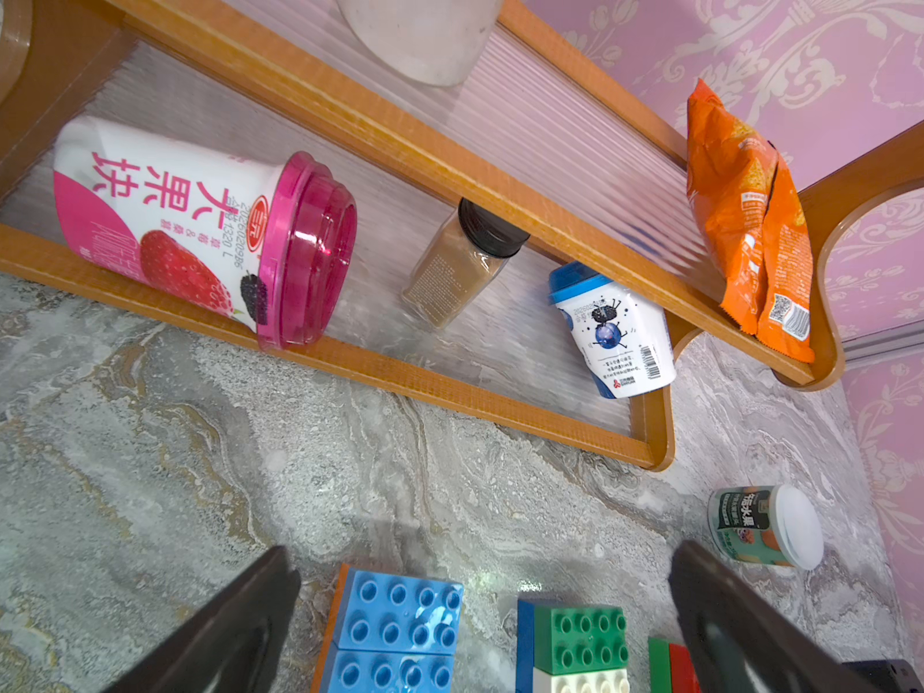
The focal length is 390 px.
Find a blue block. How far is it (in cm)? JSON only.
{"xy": [398, 614], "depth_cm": 20.3}
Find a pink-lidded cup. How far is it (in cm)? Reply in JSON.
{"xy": [225, 229], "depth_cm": 17.3}
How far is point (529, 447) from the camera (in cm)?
32.3
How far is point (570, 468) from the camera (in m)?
0.338
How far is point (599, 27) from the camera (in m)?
0.389
